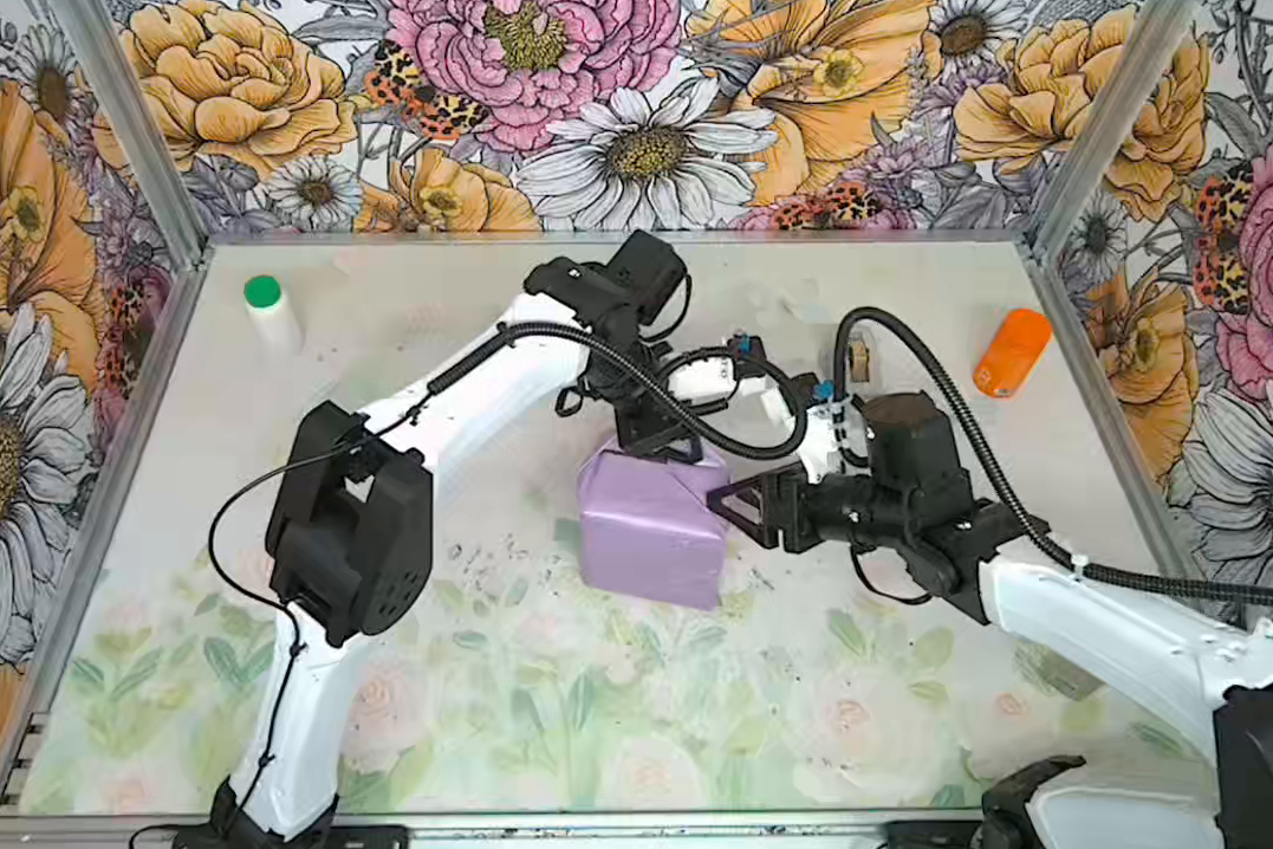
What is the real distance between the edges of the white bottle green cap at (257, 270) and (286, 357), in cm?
11.2
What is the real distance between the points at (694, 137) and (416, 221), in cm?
40.8
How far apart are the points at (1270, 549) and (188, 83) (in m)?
1.29
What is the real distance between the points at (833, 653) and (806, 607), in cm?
5.1
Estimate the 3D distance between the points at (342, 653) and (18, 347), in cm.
57.1
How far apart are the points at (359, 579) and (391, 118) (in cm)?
73.6
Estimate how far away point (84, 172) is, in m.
1.03
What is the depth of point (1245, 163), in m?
0.92
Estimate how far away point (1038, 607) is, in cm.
58.3
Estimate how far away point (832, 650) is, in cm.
88.0
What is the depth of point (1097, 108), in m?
1.13
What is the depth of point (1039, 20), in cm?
104.7
